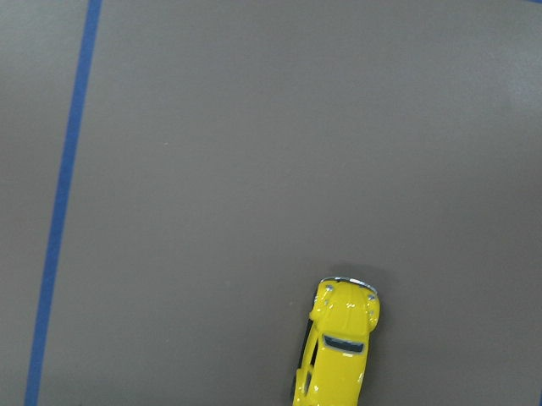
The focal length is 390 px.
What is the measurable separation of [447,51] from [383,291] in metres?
0.194

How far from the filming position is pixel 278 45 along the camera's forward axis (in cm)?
30.3

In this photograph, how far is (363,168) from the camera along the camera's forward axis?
1.006 feet

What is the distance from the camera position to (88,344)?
0.307 m

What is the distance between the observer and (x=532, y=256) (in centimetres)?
31.0

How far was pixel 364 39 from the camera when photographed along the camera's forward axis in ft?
0.998

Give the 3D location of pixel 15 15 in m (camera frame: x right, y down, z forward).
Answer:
(-0.196, -0.145, 0.299)

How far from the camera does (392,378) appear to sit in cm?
31.1

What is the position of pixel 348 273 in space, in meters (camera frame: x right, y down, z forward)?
(0.061, 0.054, 0.309)

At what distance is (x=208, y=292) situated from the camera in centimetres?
30.7

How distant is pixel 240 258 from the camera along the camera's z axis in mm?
307

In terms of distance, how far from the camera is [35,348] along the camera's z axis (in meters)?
0.306

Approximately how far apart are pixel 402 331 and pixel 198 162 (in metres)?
0.208

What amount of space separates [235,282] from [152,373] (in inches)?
3.81

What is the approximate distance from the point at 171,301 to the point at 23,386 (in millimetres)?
135

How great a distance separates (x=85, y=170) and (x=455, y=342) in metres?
0.319

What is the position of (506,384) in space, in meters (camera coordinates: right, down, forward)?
(0.189, 0.144, 0.313)

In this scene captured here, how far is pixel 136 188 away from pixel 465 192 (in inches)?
10.09
